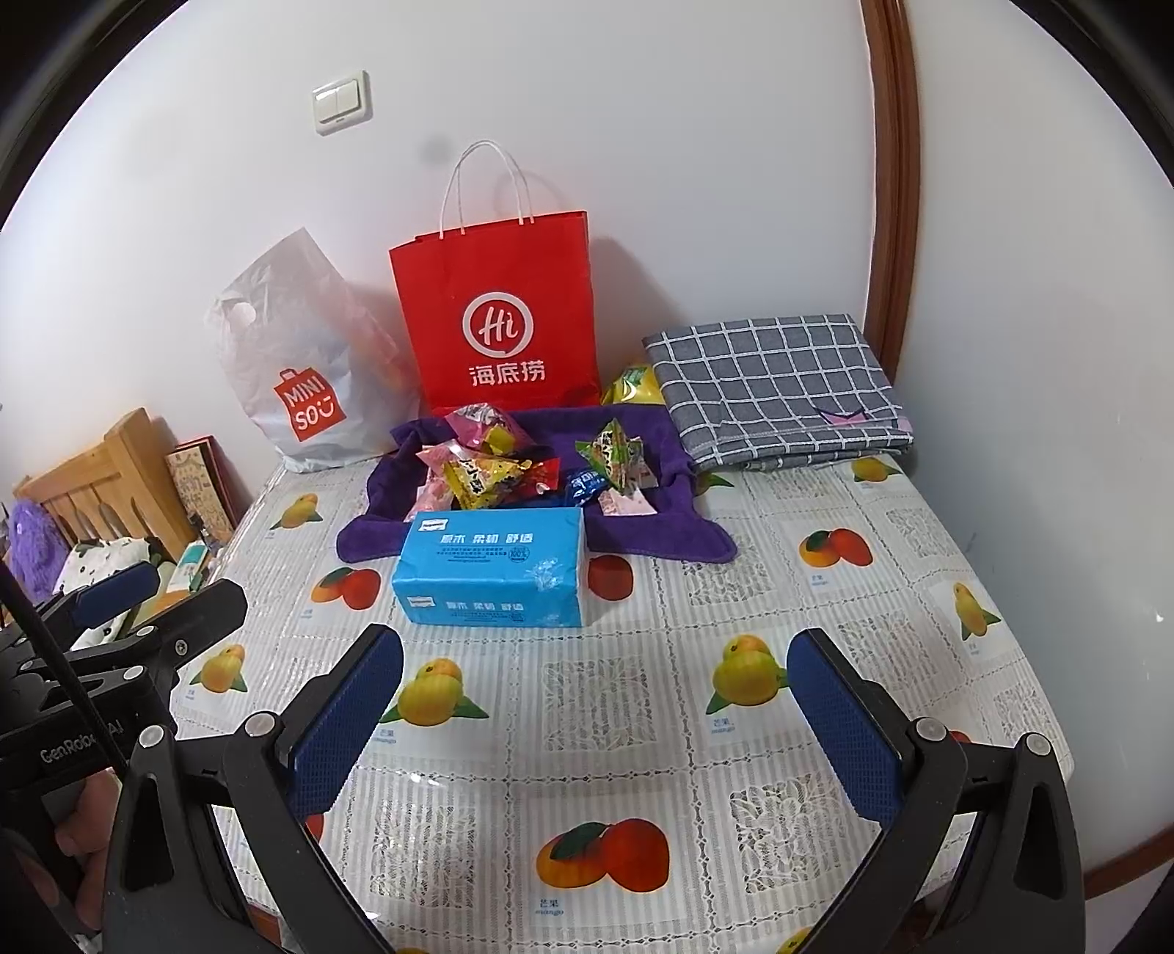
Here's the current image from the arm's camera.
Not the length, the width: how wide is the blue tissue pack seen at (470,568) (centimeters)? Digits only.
10
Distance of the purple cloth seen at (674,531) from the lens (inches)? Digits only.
16
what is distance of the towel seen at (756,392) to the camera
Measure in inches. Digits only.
22
